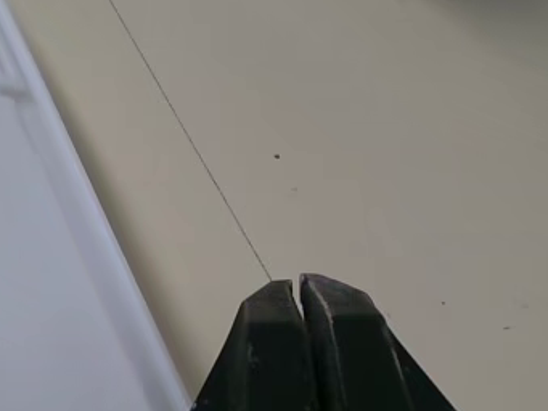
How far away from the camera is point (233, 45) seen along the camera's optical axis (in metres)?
0.281

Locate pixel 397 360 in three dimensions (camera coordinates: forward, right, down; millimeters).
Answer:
(72, 14, 18)

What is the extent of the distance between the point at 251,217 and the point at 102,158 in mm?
60

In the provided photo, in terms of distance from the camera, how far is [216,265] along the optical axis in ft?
0.733

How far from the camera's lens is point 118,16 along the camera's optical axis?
0.270 meters

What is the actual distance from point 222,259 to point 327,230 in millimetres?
44

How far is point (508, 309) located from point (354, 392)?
20.2 centimetres

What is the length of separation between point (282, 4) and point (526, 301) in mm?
171

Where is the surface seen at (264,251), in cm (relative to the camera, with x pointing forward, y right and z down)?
(23.2, -0.4, 1.7)

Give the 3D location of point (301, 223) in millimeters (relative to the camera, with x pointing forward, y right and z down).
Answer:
(243, 10, 7)

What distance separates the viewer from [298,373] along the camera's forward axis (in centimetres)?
7.0

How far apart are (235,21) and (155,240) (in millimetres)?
119

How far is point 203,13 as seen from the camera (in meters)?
0.285

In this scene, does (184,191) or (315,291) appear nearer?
(315,291)

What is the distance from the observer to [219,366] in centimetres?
7.4

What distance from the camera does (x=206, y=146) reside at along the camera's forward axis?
0.815 feet

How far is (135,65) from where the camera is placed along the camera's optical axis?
260 millimetres

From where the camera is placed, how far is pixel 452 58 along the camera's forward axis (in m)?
0.320

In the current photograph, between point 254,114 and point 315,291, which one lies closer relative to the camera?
point 315,291
